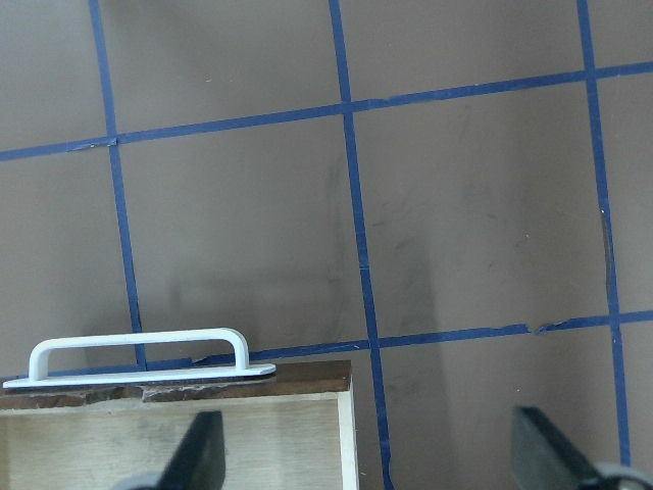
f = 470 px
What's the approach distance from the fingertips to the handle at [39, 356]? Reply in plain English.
That'd be 0.191 meters.
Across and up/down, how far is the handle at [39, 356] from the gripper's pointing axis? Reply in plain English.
Go 0.230 meters left and 0.043 meters down.
